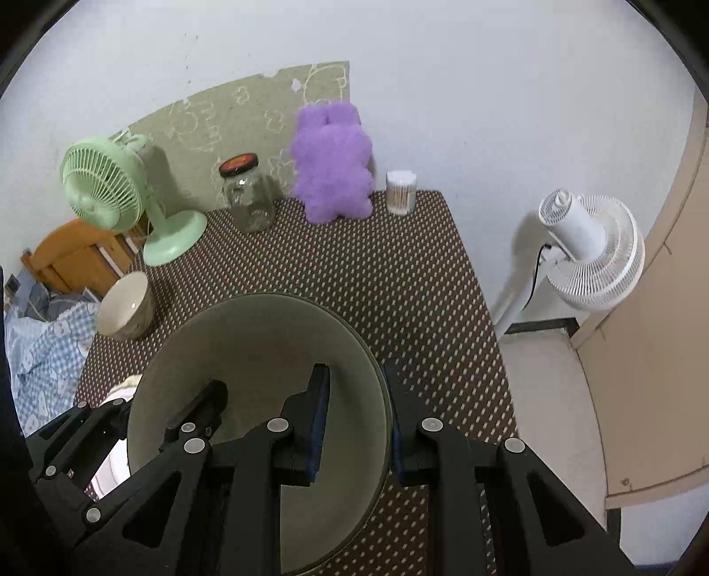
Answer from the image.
Answer this for the image: the surface at (345,420) closer to the camera than the surface at (391,360)? Write 1 for yes and 0 for no.
1
What's the depth to the surface at (348,105) in cm? Round it.
38 cm
How far away from the viewer does the surface at (213,462) sit in cm? Round it.
6 cm
What is the direct line distance between the surface at (345,420) and the surface at (216,194) in cm? Round it.
60 cm
Let me know the depth of the surface at (544,263). In cm, please. Round it.
49 cm
Verify: the surface at (216,194) has smaller depth from the camera than the surface at (435,382). Write 1 for yes and 0 for no.
0
